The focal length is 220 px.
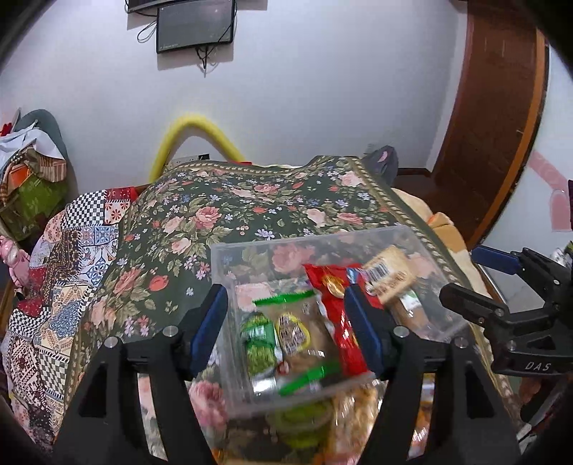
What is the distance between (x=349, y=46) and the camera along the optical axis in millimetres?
955

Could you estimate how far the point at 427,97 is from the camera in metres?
1.318

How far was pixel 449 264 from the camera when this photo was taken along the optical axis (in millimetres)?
307

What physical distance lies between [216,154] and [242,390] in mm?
1326

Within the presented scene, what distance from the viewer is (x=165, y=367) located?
0.053m

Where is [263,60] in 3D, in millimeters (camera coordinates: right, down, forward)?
(-131, -929, 933)

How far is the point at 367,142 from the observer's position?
1518mm

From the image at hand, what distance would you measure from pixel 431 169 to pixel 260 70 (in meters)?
1.824

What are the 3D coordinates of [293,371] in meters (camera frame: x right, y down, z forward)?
(0.005, 0.128, 0.172)

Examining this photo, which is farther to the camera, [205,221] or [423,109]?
[423,109]

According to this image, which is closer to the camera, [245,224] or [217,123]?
[245,224]

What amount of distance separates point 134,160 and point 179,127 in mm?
357

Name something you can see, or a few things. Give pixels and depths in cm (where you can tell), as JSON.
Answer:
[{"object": "yellow foam arch", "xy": [197, 125], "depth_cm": 106.7}, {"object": "green-edged brown pack", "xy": [301, 332], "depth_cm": 18.2}, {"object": "tan cracker pack", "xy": [388, 277], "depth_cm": 22.3}, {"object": "bedspread", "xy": [222, 214], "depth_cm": 34.6}, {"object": "red snack bag", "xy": [336, 311], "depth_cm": 17.1}, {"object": "clear plastic box", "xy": [358, 236]}]

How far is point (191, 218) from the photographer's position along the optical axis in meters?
0.345

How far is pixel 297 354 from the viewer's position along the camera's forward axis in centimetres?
17.2

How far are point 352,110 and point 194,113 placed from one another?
101.5 centimetres

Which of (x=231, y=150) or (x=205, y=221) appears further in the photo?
(x=231, y=150)

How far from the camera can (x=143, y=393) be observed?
0.149m
